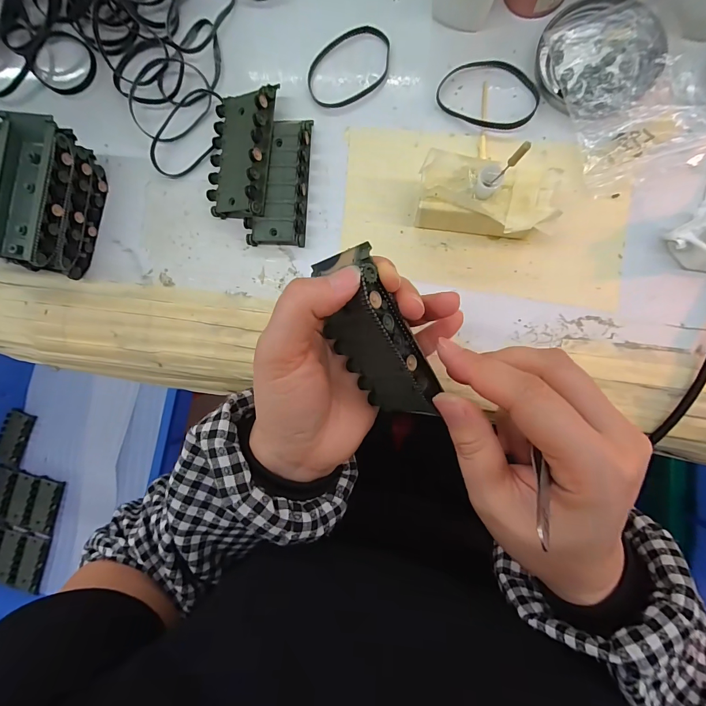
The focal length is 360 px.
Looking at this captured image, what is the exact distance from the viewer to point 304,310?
0.150m

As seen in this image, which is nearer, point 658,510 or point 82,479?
point 658,510

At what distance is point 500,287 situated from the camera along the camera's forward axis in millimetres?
248

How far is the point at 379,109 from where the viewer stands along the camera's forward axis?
26.5 centimetres

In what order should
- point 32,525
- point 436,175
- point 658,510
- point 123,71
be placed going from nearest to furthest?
point 436,175 → point 123,71 → point 658,510 → point 32,525

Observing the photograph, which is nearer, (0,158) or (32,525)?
(0,158)

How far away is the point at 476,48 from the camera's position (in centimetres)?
25.8

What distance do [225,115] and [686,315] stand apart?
1.152 feet

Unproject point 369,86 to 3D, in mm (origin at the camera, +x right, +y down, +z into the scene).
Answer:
(12, -202, 268)

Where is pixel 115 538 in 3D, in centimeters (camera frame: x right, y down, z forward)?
(-17.5, 13.6, 26.1)

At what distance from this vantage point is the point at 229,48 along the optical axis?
0.281 metres

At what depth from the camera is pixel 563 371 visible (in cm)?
15.3

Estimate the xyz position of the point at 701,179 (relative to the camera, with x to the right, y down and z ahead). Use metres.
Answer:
(0.231, -0.115, 0.236)

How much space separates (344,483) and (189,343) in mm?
156

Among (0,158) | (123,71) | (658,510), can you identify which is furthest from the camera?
(658,510)

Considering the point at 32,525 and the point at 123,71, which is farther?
the point at 32,525

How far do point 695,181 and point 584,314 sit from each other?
112 mm

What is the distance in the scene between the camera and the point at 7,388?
23.66 inches

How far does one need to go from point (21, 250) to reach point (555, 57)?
0.390m

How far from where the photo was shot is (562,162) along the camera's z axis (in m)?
0.242

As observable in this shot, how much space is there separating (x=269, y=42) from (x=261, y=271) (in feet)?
0.593

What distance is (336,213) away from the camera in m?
0.266

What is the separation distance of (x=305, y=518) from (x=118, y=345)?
20.4 cm
